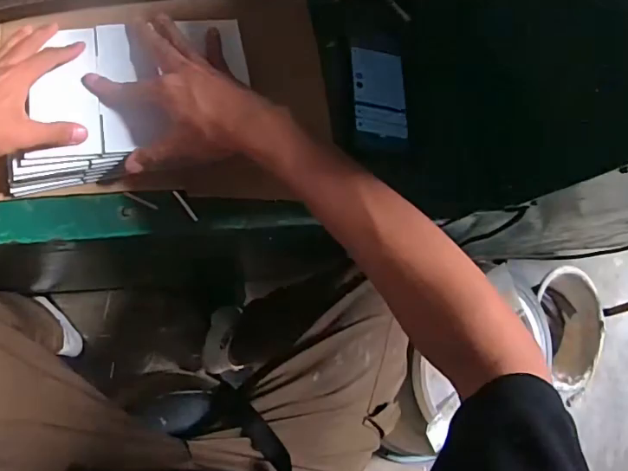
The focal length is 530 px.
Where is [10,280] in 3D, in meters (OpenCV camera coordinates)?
(-0.614, 0.090, 0.953)

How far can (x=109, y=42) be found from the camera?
0.48 m

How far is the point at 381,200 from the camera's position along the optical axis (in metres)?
0.39

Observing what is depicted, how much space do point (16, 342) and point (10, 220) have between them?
0.16 metres

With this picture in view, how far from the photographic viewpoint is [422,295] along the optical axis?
0.36 metres

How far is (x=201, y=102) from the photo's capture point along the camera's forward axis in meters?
0.41

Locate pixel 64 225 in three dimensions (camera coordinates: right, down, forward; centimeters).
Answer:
(-24.6, -1.2, 48.7)

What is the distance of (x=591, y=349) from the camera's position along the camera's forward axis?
51.85 inches

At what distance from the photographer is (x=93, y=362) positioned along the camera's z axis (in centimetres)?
105.0

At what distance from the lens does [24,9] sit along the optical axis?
0.49m

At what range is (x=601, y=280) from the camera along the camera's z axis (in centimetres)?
167.2

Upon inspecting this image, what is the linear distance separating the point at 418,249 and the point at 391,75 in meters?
0.32

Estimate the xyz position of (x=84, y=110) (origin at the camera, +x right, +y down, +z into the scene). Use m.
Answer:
(-0.205, -0.120, 0.449)

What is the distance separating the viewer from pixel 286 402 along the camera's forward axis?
607 mm
